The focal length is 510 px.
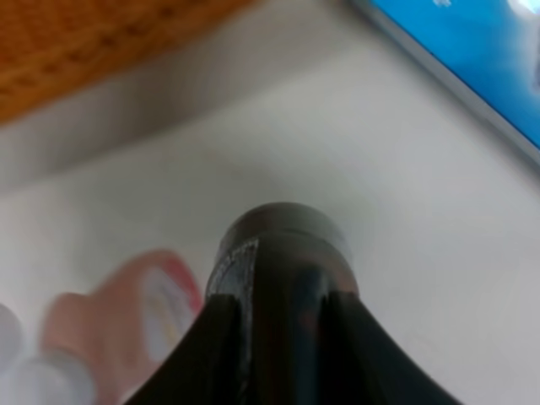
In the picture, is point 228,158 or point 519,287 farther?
point 228,158

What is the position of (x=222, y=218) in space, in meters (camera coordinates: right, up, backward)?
(-0.027, -0.009, -0.278)

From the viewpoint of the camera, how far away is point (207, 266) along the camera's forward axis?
28.6cm

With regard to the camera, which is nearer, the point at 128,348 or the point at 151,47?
the point at 128,348

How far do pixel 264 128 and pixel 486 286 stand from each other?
0.432ft

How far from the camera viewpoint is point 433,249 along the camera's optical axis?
0.248m

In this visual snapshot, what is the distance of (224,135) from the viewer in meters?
0.270

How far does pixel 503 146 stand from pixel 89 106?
0.216 m

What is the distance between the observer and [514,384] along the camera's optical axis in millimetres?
248

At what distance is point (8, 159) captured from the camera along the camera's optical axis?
313mm

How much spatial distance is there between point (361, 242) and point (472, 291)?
56mm

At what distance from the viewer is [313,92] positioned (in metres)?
0.252

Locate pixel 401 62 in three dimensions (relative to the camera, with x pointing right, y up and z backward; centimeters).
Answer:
(6.0, 6.4, -23.8)

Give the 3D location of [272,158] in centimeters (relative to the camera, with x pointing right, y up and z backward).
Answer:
(0.0, 2.3, -26.4)

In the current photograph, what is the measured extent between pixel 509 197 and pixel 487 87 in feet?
0.223

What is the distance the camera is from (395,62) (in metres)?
0.239

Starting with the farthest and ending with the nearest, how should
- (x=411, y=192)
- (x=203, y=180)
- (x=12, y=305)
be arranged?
(x=12, y=305)
(x=203, y=180)
(x=411, y=192)

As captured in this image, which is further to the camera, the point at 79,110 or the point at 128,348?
the point at 79,110

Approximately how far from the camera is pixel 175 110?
0.905ft

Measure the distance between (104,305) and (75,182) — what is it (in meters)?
0.099

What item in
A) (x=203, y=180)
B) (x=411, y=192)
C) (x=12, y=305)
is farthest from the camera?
(x=12, y=305)

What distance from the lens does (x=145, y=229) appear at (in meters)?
0.294

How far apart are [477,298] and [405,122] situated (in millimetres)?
90
